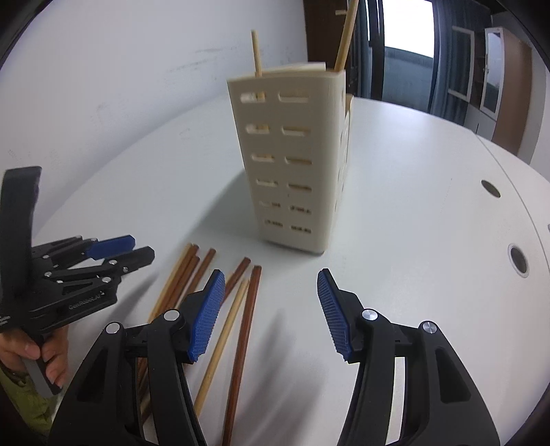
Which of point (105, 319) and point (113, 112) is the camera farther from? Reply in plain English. Point (113, 112) sits farther back.
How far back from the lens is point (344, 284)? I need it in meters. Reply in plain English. 0.185 m.
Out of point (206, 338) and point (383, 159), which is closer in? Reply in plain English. Closer: point (206, 338)
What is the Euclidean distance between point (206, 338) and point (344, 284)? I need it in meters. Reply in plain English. 0.142 m or so.
